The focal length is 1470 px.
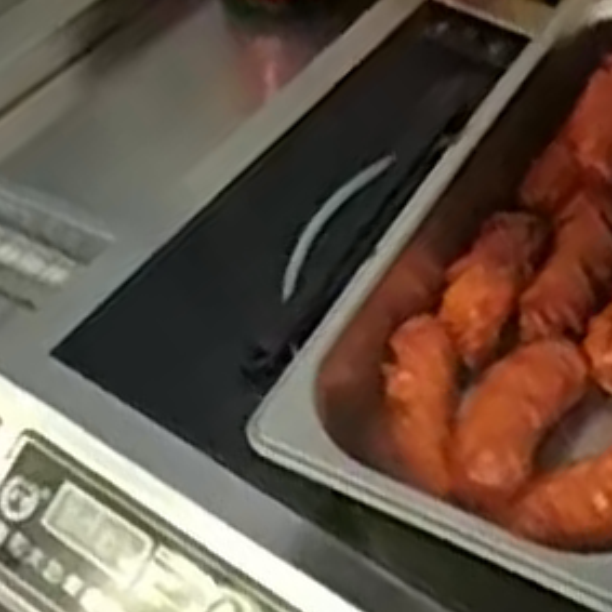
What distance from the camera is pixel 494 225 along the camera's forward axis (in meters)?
0.66

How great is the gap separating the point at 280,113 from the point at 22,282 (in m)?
0.18

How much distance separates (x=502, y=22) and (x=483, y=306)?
247mm

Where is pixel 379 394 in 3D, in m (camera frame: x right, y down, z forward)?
(0.032, 0.038, 0.642)

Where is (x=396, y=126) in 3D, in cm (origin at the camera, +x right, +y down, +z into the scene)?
(4.7, -9.3, 75.9)

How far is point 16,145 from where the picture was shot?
97.2cm

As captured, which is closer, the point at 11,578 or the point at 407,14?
the point at 11,578

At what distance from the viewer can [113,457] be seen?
656 mm

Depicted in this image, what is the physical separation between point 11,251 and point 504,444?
14.52 inches

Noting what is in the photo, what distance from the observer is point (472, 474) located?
0.57 metres

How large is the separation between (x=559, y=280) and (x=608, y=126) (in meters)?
0.08

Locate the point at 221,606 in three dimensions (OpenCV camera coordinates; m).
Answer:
(-0.034, 0.123, 0.617)

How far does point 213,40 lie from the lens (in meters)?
1.00

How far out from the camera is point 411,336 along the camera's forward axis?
0.64 meters

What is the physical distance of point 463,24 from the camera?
81.6 cm

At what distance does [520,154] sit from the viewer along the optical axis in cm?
68.0

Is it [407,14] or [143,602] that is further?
[407,14]

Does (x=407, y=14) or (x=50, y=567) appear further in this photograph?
(x=407, y=14)

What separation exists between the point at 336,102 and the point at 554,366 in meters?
0.24

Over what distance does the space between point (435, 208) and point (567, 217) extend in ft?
0.22

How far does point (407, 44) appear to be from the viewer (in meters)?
0.81
